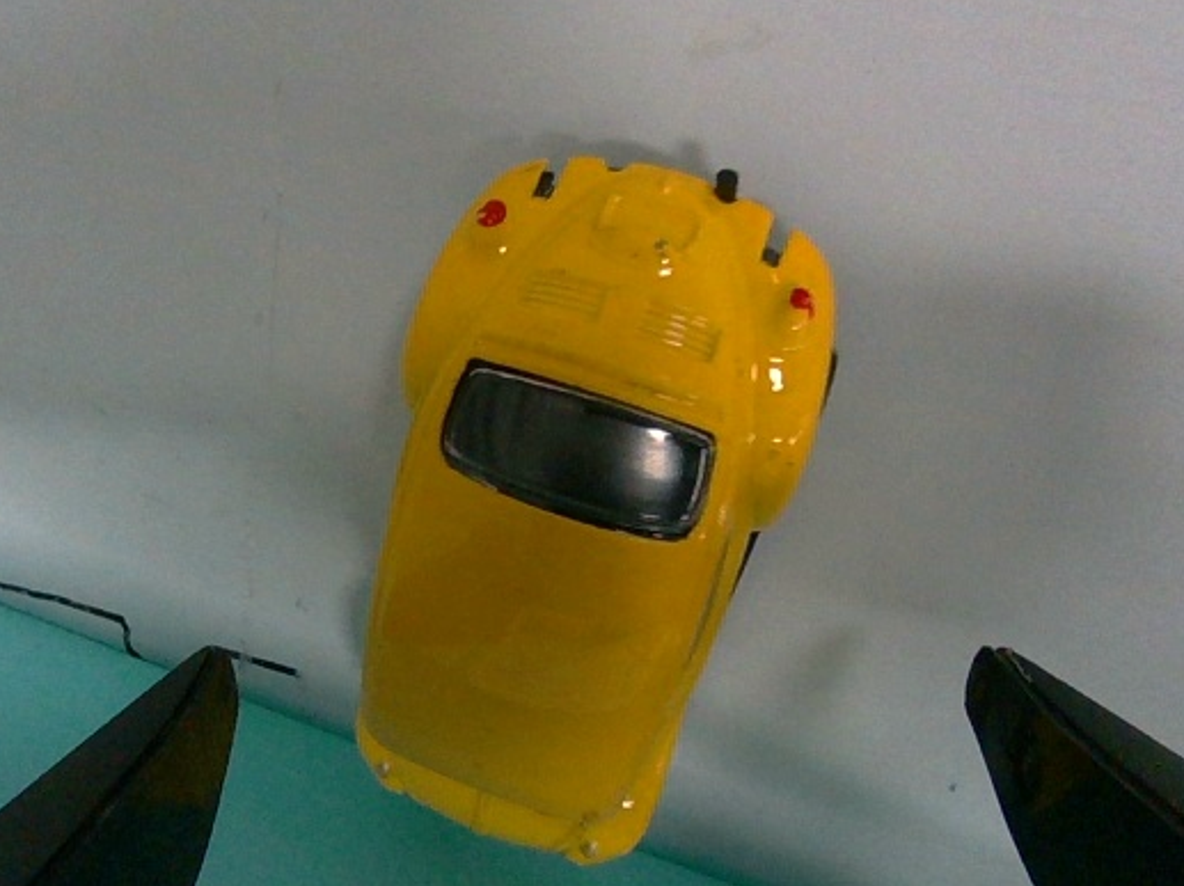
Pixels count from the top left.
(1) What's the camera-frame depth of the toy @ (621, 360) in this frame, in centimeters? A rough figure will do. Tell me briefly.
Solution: The toy @ (621, 360) is at a depth of 9cm.
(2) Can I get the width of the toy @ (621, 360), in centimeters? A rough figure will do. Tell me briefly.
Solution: For the toy @ (621, 360), the width is 4cm.
